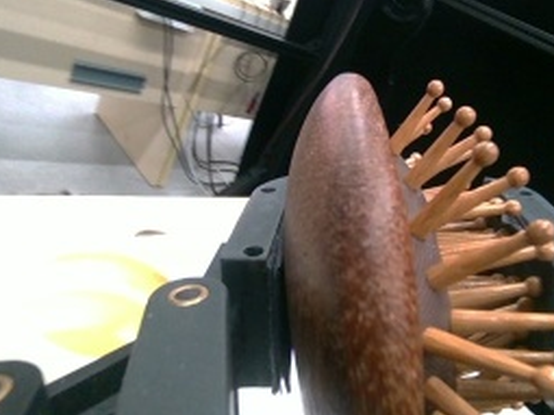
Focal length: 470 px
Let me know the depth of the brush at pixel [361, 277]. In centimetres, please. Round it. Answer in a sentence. In camera coordinates, the brush at pixel [361, 277] has a depth of 6 centimetres.
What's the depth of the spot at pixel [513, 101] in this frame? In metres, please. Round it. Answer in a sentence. Along the camera's viewing axis, the spot at pixel [513, 101] is 1.13 metres out.
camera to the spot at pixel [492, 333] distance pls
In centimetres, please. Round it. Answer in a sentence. In camera coordinates, the spot at pixel [492, 333] has a depth of 8 centimetres.
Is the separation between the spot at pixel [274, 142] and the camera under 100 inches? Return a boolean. true
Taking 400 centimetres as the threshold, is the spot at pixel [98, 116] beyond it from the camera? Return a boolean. false
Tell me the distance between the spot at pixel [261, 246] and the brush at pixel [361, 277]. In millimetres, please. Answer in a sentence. Measured point to point, the spot at pixel [261, 246] and the brush at pixel [361, 277] are 26 millimetres apart.
